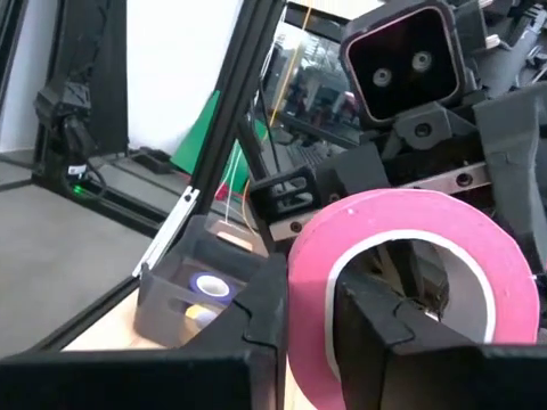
Prompt: What's the camera's distance to point (214, 79) (metres)?
Response: 3.36 m

Prompt: How much distance separates the camera from point (42, 108) (metres)?
Response: 0.57 m

Prompt: Along the viewing direction, how far away is point (154, 106) (metres)?
Response: 3.26 m

Prompt: How much distance separates the camera from point (418, 351) (metres)?
Response: 0.05 m

Prompt: What is the Euclidean distance between point (42, 108) and point (146, 167) (metres)?
Response: 2.75 m

Prompt: Tell me how far into the scene point (376, 30) sits, measured from the camera. [metres]
Response: 0.16 m

Prompt: Point (146, 167) is how far from the camera (metres)?
Response: 3.22 m

Prompt: What's the distance from my viewpoint to point (46, 33) (metres)?
Response: 2.23 m

